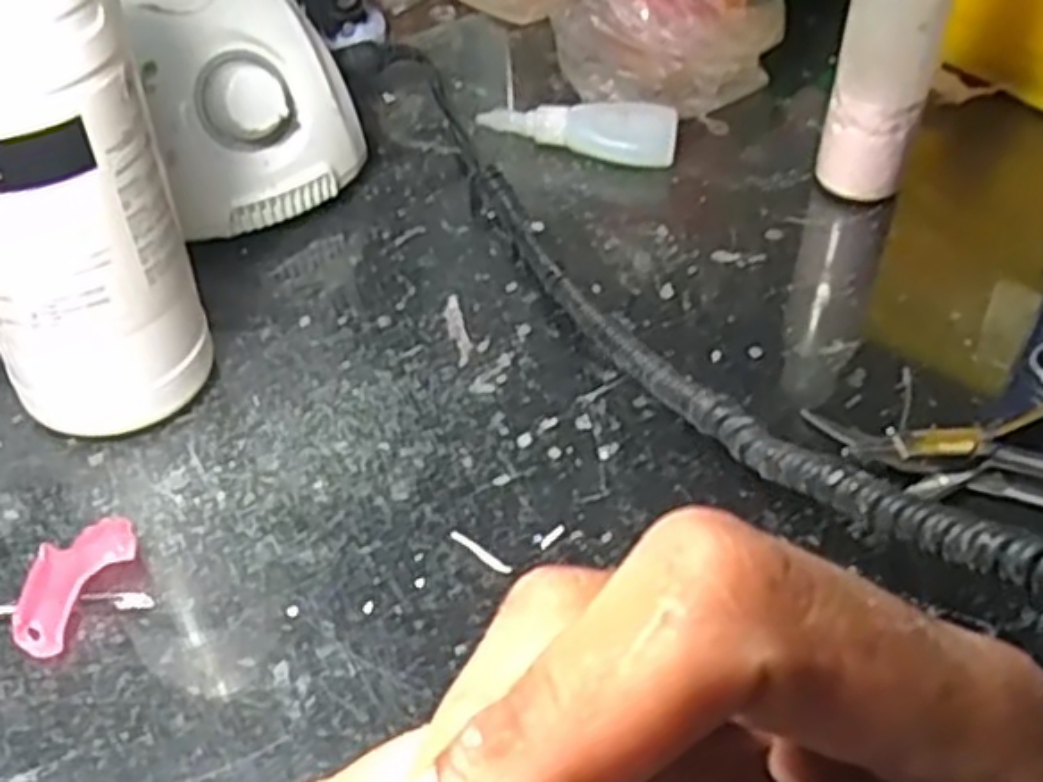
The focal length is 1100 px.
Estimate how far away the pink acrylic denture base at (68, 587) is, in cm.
32.9
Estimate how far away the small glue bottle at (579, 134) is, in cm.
50.3
